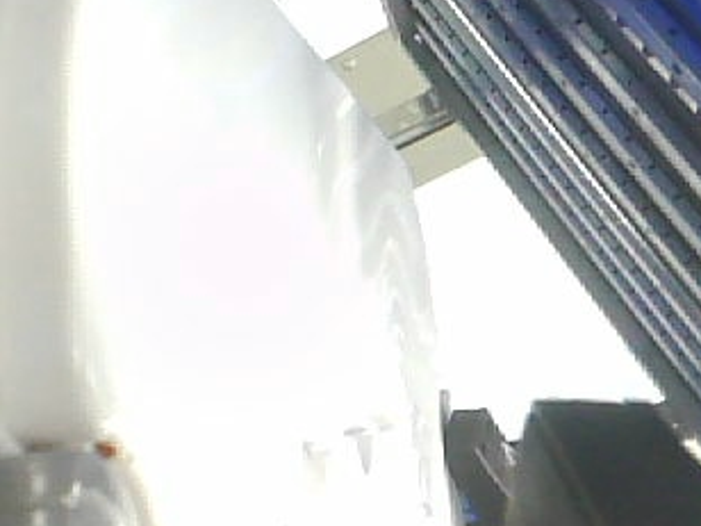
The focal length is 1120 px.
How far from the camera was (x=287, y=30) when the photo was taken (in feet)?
0.598

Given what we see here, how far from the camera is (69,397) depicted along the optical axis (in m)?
0.102

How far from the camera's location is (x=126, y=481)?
103 mm

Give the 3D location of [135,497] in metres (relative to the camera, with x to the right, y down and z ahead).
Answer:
(-0.020, 0.022, 0.104)

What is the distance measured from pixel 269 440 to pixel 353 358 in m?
0.038

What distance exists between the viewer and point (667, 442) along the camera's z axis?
10.4 centimetres

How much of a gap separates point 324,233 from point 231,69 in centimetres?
3.6

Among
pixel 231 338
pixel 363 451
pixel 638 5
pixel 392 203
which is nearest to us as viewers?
pixel 231 338

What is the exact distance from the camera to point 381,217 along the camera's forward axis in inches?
8.16

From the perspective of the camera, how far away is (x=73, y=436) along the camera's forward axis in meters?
0.101

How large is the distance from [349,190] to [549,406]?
90 mm

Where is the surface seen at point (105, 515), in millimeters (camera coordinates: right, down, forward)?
(-22, 22, 98)

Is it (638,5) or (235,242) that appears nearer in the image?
(235,242)

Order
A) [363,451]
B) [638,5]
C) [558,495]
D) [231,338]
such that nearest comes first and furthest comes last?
1. [558,495]
2. [231,338]
3. [363,451]
4. [638,5]

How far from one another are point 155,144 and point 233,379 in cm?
2.9

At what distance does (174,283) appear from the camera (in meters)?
0.123

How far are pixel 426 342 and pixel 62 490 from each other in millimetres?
127

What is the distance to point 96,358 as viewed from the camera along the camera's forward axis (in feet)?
0.346

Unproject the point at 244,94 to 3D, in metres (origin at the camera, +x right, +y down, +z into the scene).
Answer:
(-0.015, -0.023, 0.155)

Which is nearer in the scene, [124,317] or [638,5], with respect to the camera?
[124,317]

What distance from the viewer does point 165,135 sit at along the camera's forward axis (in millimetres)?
129

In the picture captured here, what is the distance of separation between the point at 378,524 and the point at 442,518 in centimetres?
3.2
